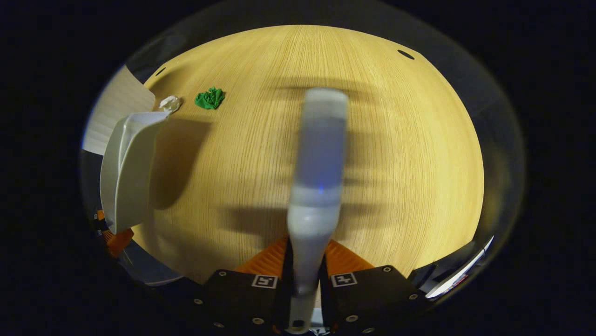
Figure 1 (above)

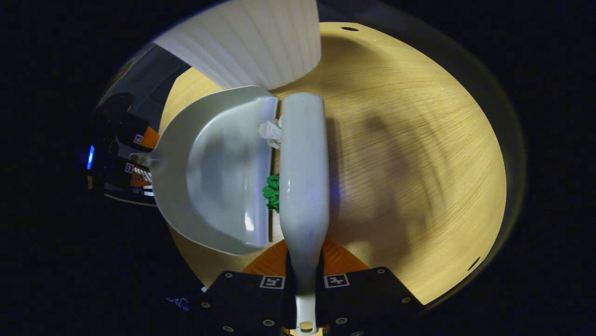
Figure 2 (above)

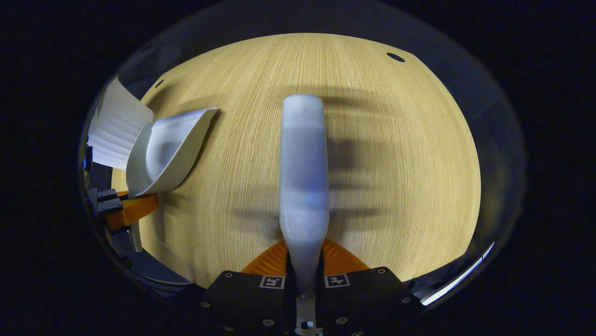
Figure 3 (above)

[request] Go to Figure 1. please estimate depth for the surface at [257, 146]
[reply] 146 mm
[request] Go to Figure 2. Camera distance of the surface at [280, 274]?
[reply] 71 mm
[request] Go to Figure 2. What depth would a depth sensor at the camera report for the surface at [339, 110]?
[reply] 156 mm
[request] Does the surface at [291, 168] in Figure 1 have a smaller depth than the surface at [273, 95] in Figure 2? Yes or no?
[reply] yes
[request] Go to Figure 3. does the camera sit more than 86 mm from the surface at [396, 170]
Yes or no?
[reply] yes
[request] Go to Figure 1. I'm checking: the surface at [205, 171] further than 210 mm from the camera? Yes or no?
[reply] no
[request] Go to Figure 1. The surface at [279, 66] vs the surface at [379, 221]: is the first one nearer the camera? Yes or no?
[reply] no
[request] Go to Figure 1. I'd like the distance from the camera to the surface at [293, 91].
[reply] 150 mm
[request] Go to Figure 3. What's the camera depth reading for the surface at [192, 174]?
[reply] 172 mm
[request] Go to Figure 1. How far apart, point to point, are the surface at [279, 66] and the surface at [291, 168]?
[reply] 159 mm
